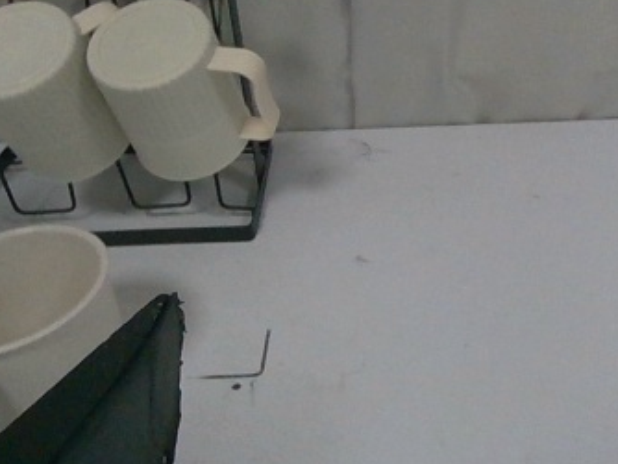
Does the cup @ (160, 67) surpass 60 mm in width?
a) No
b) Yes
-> b
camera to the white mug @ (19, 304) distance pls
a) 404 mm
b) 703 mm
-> a
